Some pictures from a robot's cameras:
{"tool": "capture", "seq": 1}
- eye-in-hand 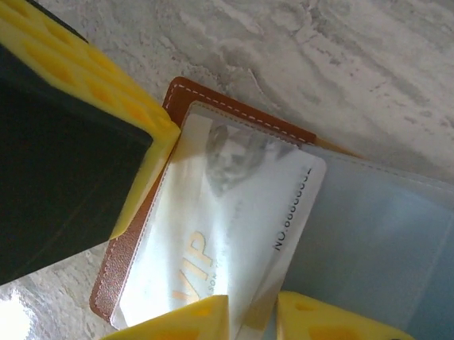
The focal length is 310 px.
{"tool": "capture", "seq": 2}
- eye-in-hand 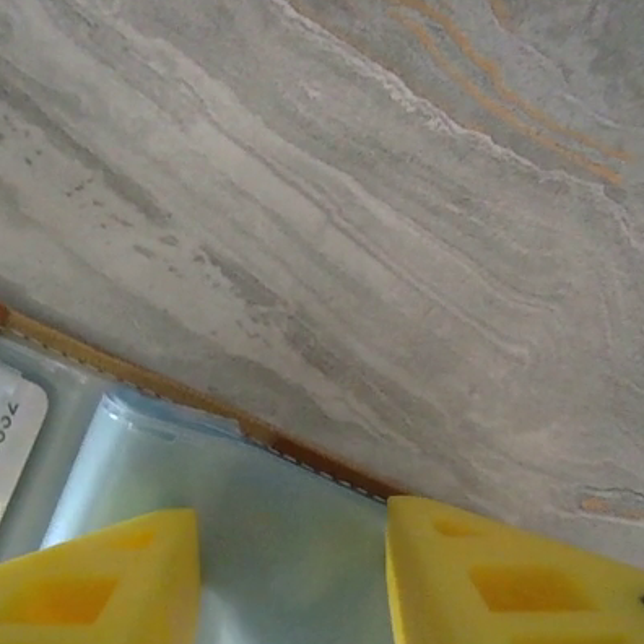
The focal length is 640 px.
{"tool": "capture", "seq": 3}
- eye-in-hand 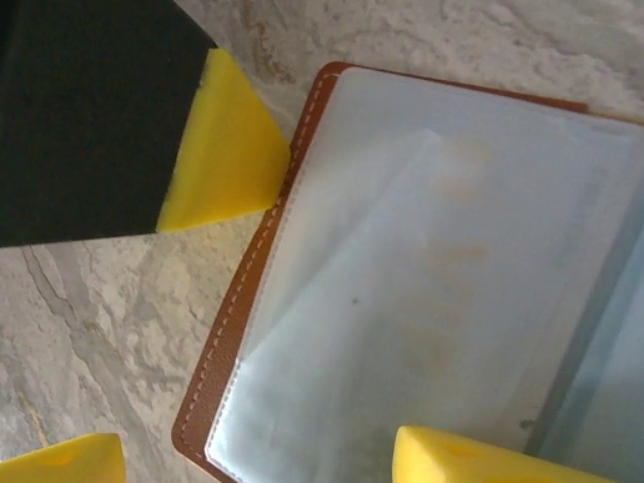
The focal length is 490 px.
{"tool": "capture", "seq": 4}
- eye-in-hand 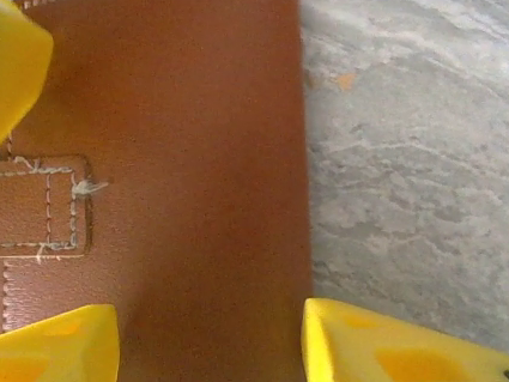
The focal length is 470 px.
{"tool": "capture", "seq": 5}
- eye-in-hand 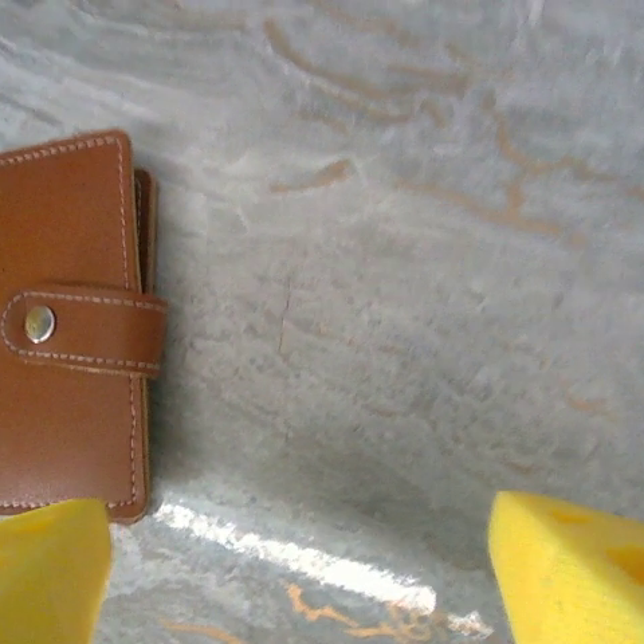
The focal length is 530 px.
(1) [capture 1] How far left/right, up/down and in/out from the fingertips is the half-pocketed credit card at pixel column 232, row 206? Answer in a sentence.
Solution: Seen from the gripper's frame, the fingertips reach the half-pocketed credit card at pixel column 232, row 206 by moving 0.6 centimeters left, 2.6 centimeters up and 1.6 centimeters forward.
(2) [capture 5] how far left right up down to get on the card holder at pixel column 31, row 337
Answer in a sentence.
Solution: To aim the arm at the card holder at pixel column 31, row 337, jog it 7.2 centimeters left and 0.8 centimeters up.
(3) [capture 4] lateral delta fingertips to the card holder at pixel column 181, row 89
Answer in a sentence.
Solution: The left/right displacement of the card holder at pixel column 181, row 89 relative to the tool tip is 0.6 centimeters left.
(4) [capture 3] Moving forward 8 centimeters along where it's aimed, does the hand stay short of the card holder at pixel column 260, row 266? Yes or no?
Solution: No.
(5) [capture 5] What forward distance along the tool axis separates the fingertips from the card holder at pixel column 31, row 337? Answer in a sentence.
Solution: In the gripper's forward direction, the gap from the tips to the card holder at pixel column 31, row 337 measures 5.7 centimeters.
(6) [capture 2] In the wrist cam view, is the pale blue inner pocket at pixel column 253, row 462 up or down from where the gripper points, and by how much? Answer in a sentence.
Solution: In the tool frame, the up-or-down offset from the tool line to the pale blue inner pocket at pixel column 253, row 462 is 1.1 centimeters up.
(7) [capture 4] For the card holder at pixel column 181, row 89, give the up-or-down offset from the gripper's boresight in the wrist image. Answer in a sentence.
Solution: Measured in the wrist cam image, the card holder at pixel column 181, row 89's vertical distance from the end effector's aim line is 3.9 centimeters up.
